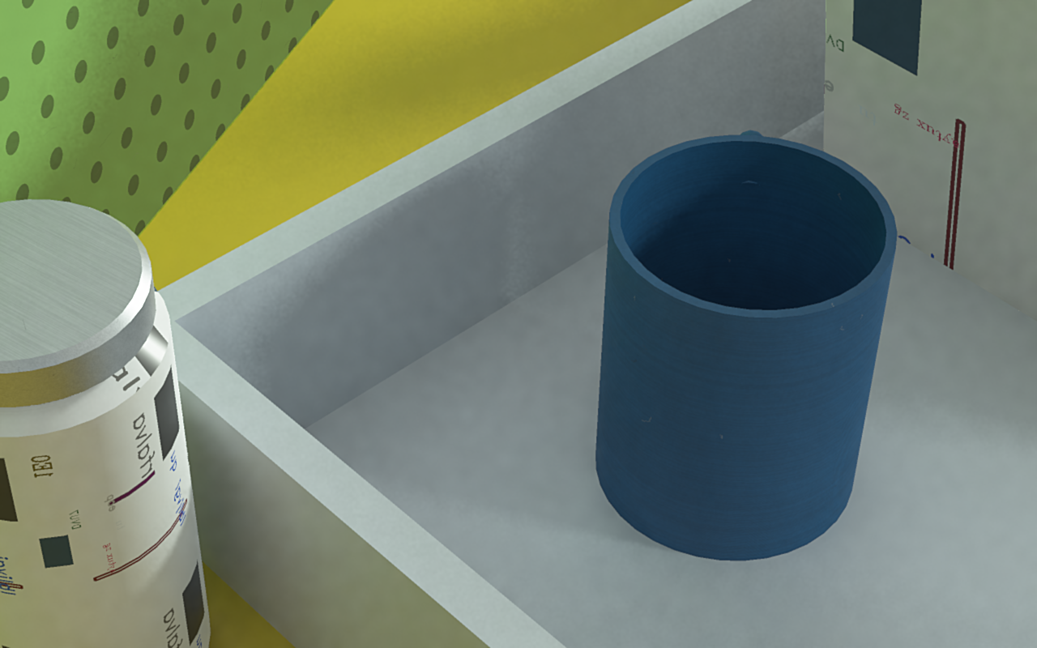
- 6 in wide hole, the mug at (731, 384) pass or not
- Yep
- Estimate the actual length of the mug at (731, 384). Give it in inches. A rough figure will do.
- About 5 in
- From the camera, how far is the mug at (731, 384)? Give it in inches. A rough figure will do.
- About 22 in
